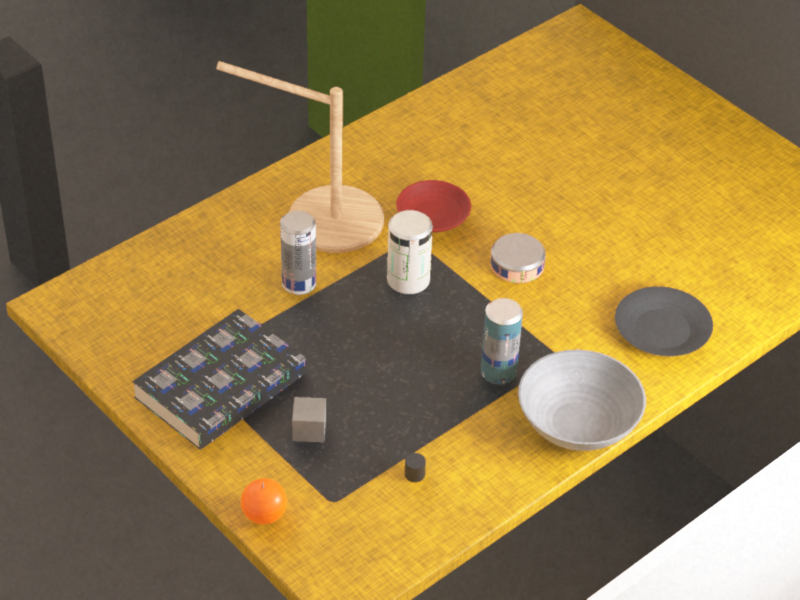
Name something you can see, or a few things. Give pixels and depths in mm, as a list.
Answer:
- bowl [436,203]: 3010 mm
- plate [664,321]: 2832 mm

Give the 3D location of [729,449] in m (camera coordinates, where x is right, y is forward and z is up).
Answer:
(0.656, 3.693, -0.298)

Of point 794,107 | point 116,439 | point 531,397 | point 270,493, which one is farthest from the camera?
point 116,439

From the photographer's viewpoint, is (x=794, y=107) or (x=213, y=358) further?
(x=794, y=107)

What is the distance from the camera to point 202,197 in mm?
4323

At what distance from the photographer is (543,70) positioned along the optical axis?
10.735 feet

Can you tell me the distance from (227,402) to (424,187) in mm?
569

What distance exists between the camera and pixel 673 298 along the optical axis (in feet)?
9.36

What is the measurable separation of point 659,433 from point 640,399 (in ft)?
3.97

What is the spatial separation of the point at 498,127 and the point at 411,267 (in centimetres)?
44.3

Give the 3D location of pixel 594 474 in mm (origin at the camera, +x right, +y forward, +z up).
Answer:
(394, 3757, -353)

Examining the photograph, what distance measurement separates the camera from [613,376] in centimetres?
270.2

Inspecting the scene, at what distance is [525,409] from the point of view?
264.5 centimetres

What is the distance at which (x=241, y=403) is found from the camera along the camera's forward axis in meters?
2.65

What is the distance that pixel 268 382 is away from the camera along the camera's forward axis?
2680mm

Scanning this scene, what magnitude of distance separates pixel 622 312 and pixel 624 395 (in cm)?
18.3

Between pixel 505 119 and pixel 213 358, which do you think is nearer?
pixel 213 358

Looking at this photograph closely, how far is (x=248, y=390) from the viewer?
105.05 inches
